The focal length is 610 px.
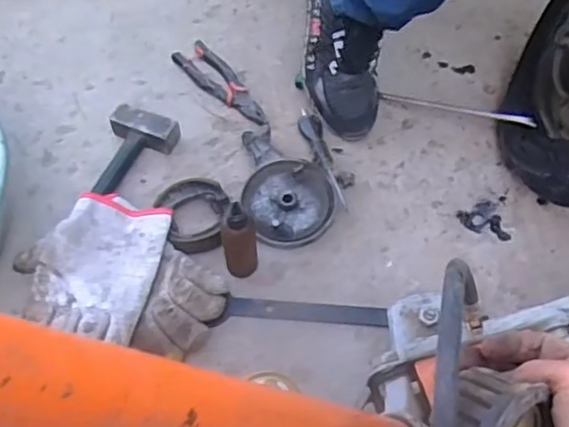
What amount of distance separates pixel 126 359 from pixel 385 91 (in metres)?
0.767

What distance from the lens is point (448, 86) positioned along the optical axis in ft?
3.013

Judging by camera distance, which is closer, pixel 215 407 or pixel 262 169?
pixel 215 407

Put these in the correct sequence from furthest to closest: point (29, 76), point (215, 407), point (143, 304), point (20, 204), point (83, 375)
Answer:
point (29, 76)
point (20, 204)
point (143, 304)
point (215, 407)
point (83, 375)

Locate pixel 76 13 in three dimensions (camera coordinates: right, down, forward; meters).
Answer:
(-0.325, -0.311, 0.947)

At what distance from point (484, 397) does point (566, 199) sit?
48.8 cm

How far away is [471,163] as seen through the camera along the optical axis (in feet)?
2.781

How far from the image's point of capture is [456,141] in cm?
86.5

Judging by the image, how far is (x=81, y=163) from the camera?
82.8 centimetres

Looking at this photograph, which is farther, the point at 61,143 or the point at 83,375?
the point at 61,143

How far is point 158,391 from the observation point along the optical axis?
21.4cm

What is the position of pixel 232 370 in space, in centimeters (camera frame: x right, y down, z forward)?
(-5.9, 17.9, 69.3)

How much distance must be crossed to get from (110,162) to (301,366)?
37.2cm

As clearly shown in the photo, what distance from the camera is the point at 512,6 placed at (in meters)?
1.022

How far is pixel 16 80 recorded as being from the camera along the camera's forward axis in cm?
89.5

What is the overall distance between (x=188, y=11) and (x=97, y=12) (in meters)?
0.139

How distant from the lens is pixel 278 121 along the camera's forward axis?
877mm

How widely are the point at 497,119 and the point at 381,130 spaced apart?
16.8cm

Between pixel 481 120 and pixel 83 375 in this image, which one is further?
pixel 481 120

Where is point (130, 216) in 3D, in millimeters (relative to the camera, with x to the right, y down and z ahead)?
(-191, 4, 756)

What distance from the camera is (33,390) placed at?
0.170 m

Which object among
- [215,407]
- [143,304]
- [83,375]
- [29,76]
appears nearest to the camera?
[83,375]

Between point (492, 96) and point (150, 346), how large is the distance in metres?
0.600
